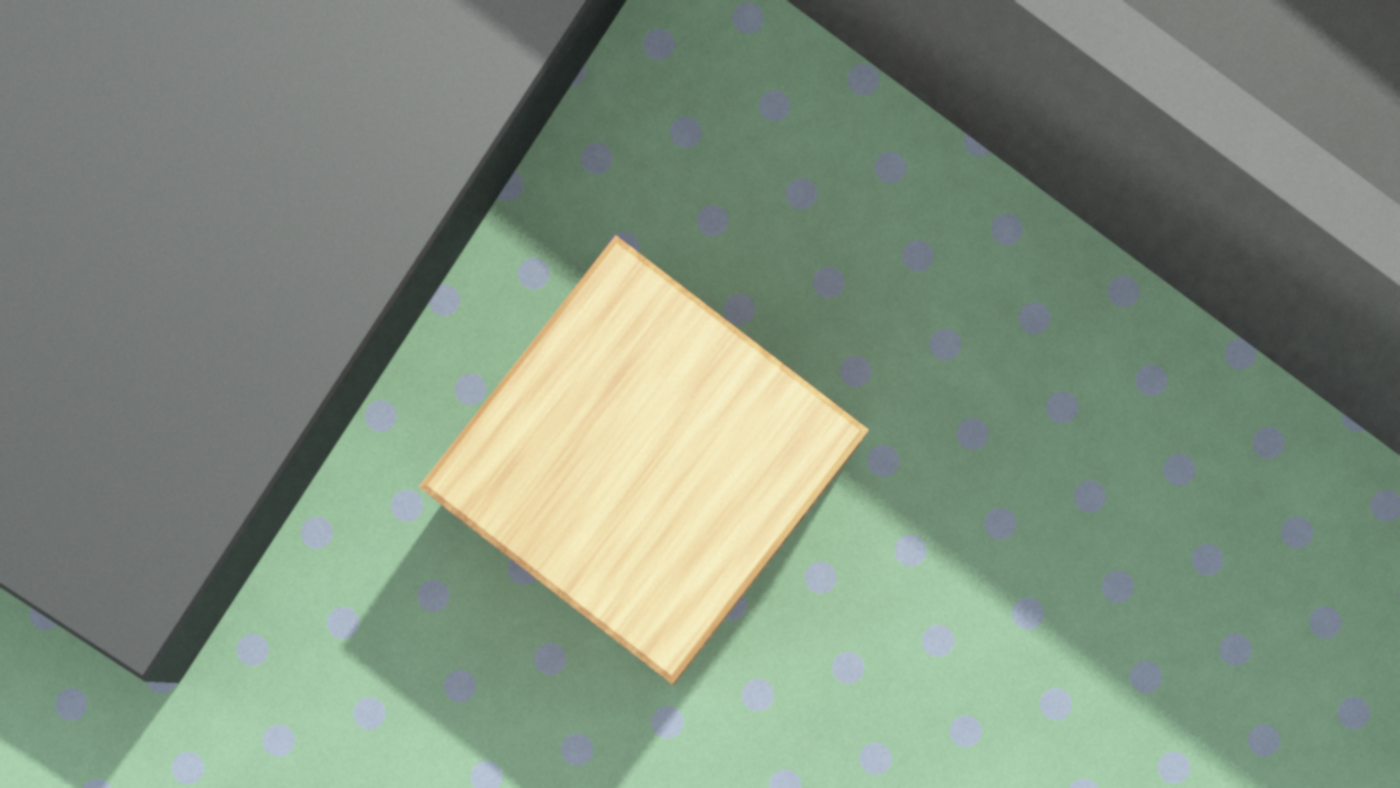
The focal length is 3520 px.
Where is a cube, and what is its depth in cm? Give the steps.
Pixel: (644, 460)
Endpoints: (518, 361), (771, 558)
Span in pixels = √((771 − 518)² + (558 − 361)²) = 321 px
True span ≈ 5.5 cm
Distance = focal length × true span ÷ span in pixels = 3520 × 5.5 ÷ 321 = 60.3 cm
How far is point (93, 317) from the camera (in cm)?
62.2
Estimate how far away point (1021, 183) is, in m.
0.668
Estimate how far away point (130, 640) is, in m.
0.617
